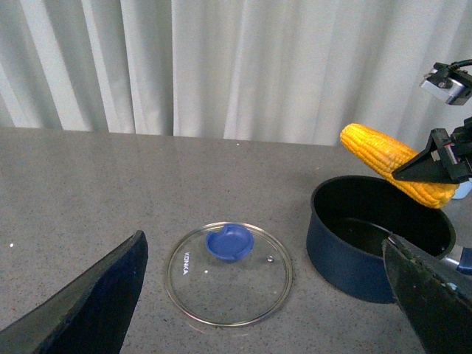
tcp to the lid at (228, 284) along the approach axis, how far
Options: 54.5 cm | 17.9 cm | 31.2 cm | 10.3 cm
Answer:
17.9 cm
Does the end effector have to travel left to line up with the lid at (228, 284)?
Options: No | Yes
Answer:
Yes
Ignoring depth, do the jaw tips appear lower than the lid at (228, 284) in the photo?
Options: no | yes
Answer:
no
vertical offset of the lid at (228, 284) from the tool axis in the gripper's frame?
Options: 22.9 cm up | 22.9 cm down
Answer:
22.9 cm down
